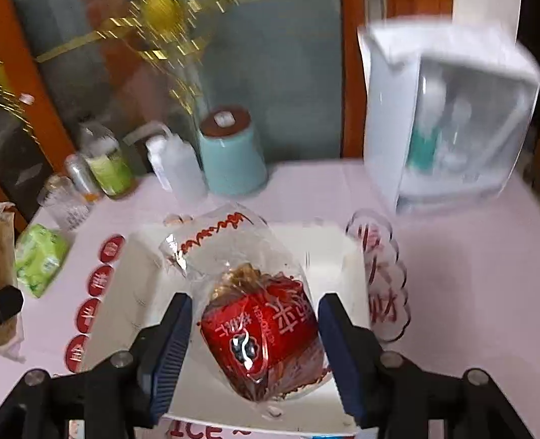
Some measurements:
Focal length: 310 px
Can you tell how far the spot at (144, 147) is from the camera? about 0.631m
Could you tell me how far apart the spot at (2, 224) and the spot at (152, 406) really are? about 0.157m
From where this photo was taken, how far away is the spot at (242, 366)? about 0.102m
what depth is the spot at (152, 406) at about 0.062m
